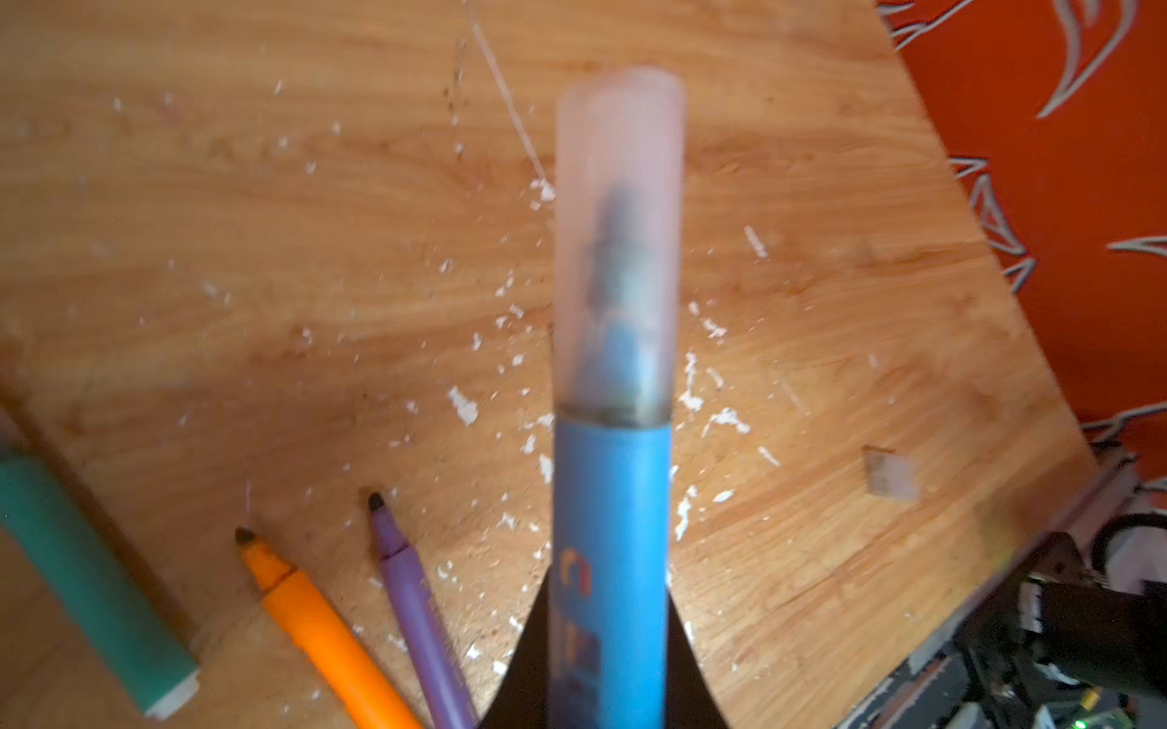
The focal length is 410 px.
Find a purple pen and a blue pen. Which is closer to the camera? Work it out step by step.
Purple pen: pixel (407, 585), depth: about 17.2 cm
Blue pen: pixel (622, 115), depth: about 4.4 cm
Comparison: 4.4 < 17.2
Closer: blue pen
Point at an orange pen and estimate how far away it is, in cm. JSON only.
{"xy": [297, 605], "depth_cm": 15.7}
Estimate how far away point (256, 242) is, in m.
0.20
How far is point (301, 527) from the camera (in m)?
0.17
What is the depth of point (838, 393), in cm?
32.0
